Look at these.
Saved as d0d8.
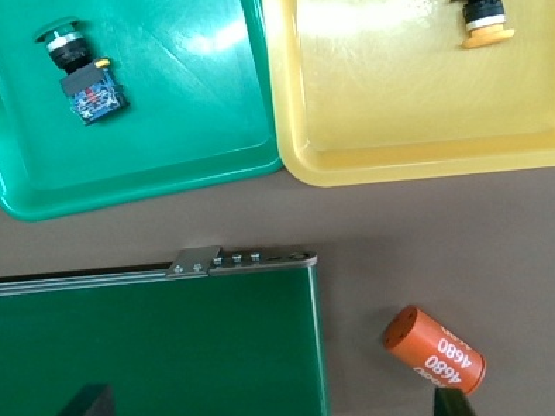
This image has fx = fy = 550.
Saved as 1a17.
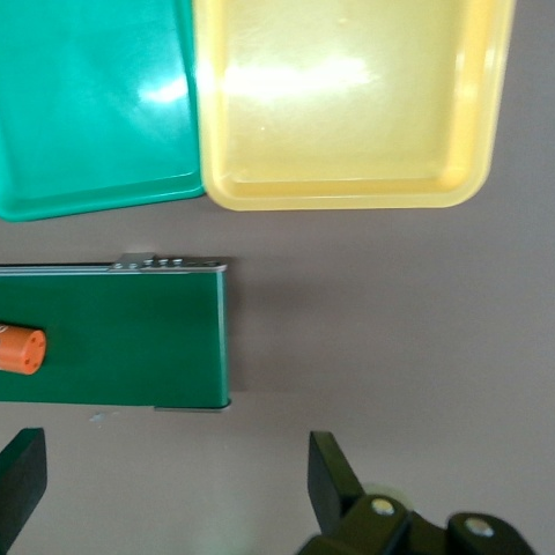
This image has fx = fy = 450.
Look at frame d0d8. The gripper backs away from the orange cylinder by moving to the left.
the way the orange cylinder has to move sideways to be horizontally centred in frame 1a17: right.
